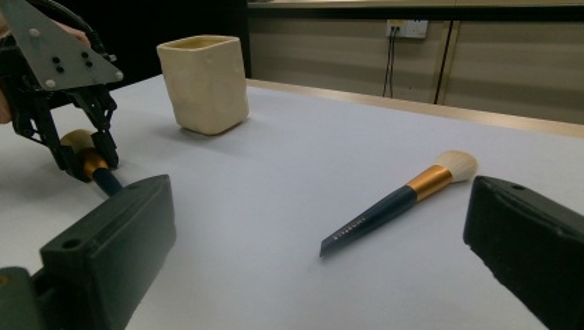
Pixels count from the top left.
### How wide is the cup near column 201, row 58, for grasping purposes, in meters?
It's about 0.097 m across.

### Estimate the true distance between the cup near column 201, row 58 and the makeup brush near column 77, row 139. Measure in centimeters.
About 16.1 cm apart.

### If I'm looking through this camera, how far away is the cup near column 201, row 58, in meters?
0.330 m.

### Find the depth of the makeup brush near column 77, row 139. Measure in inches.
Maybe 12.7 in.

